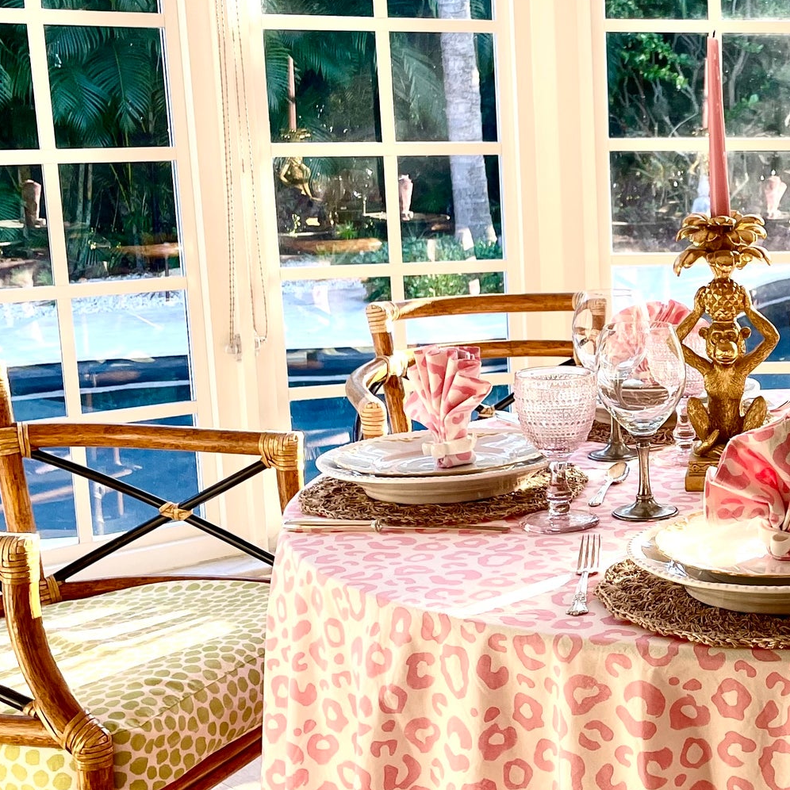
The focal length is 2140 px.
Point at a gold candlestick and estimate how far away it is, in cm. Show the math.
Location: (723, 335)
Opposite edges: (699, 489), (731, 212)
Span in pixels = sqrt((731 - 699)**2 + (489 - 212)**2) = 279 px
Physical span ~ 34.4 cm
Distance = focal length * physical span / span in pixels = 2140 * 34.4 / 279 = 263.9 cm
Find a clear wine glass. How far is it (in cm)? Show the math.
Location: (642, 404)
Opposite edges: (642, 522), (653, 325)
Span in pixels = sqrt((653 - 642)**2 + (522 - 325)**2) = 197 px
Physical span ~ 22.2 cm
Distance = focal length * physical span / span in pixels = 2140 * 22.2 / 197 = 241.2 cm
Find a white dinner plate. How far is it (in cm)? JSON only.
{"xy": [780, 592], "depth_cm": 204.2}
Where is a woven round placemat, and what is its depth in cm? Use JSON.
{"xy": [781, 631], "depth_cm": 202.3}
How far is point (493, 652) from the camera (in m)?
2.11
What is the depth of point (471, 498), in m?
2.57
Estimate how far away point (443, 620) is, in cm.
213.7
